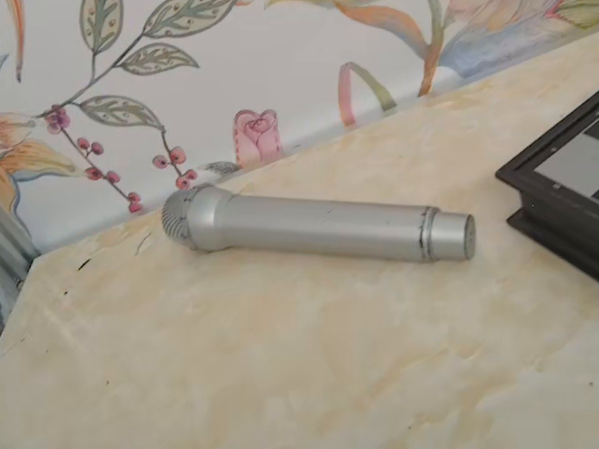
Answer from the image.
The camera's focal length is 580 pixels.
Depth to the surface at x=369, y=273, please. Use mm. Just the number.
364
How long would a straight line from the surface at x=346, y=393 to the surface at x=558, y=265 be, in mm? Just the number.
129
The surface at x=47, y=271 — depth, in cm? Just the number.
51.7
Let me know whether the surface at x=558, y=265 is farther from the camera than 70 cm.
no
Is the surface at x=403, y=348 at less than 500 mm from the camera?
yes
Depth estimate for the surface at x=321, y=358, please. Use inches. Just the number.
13.2
